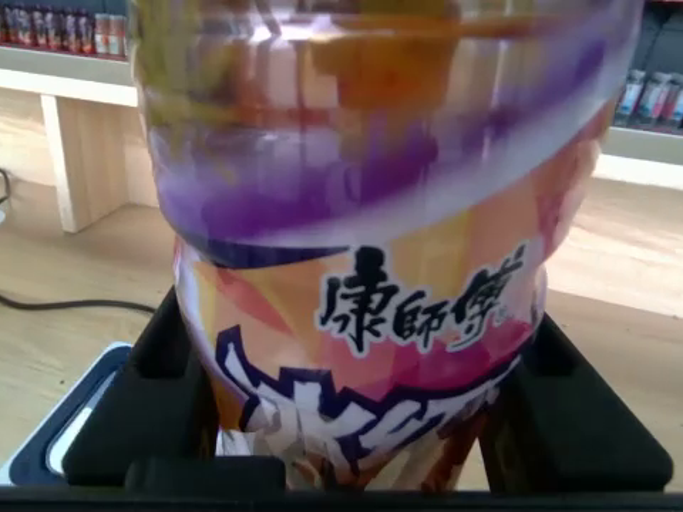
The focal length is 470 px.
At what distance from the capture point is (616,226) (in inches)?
16.91

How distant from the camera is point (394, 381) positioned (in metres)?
0.069

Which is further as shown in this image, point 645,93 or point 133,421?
point 645,93

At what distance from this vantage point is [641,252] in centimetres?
43.6

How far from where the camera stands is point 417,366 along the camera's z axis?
0.068 meters

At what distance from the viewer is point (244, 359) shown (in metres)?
0.070

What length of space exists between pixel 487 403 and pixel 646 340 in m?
0.411

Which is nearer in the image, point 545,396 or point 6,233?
point 545,396

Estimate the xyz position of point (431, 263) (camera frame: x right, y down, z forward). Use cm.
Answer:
(1.1, 0.1, 6.0)

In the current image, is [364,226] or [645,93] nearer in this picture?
[364,226]

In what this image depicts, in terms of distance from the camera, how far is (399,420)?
0.073m

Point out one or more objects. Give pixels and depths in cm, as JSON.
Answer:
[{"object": "scanner", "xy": [66, 424], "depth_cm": 19.6}, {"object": "bottle", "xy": [372, 243], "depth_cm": 5.8}]

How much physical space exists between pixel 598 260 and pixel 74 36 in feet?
7.434

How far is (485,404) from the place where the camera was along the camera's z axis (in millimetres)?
83

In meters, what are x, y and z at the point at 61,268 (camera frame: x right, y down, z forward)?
(-0.270, 0.012, 0.427)

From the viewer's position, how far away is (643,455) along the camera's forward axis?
0.070 m

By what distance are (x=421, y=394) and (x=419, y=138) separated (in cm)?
3.9

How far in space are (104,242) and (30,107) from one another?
0.209 m
